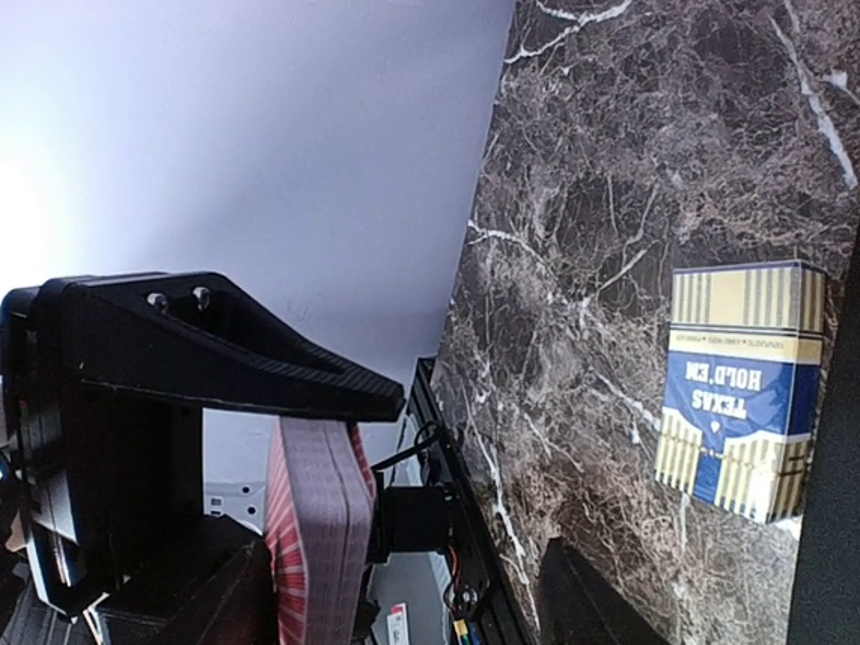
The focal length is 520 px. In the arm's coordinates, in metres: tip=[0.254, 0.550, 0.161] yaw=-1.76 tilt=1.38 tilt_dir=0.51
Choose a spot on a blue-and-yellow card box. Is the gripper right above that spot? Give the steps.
Blue-and-yellow card box: at (746, 321)
Where the gripper would land: (408, 573)
Error right in the image ≈ -0.004 m
Error up in the image ≈ 0.069 m
Image right, in the arm's axes = (cos(yaw), sin(yaw)) = (cos(-1.76), sin(-1.76)) = (-0.188, -0.982)
Image up, in the arm's axes = (-sin(yaw), cos(yaw)) = (0.982, -0.188)
Move = error right * image right + error up * image up = -0.004 * (-0.188, -0.982) + 0.069 * (0.982, -0.188) = (0.069, -0.009) m
Target = tip + move = (0.254, 0.550) + (0.069, -0.009) = (0.323, 0.541) m
Length of the move = sqrt(0.069^2 + (-0.009)^2) = 0.070 m
Lined up (within 0.02 m)? 0.070 >= 0.02, so no
